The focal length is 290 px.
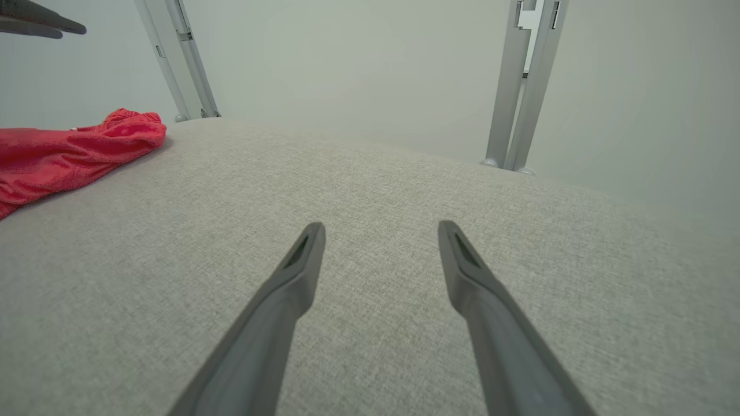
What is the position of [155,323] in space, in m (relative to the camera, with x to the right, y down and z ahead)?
(-0.107, 0.058, 0.139)

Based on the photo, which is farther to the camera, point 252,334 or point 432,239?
point 432,239

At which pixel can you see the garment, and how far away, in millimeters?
[70,156], 266 millimeters

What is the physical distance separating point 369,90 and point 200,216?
21.16 inches

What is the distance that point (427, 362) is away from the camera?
115 millimetres

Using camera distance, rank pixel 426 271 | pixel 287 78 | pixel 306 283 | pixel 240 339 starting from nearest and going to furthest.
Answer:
1. pixel 240 339
2. pixel 306 283
3. pixel 426 271
4. pixel 287 78

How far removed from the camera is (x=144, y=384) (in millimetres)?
115

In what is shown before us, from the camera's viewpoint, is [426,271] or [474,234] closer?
[426,271]

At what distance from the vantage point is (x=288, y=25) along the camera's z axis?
2.291 feet

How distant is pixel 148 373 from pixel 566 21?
58.0 cm

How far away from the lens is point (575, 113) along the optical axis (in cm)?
44.8

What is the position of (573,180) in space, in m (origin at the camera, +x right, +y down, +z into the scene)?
(0.354, -0.047, 0.493)

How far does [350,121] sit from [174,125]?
393 millimetres

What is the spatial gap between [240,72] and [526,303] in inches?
40.19

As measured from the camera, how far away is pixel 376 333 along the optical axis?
0.13 m

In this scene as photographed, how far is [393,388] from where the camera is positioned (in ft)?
0.35

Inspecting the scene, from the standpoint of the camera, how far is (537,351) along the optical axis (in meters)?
0.06

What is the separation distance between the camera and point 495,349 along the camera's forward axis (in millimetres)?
64
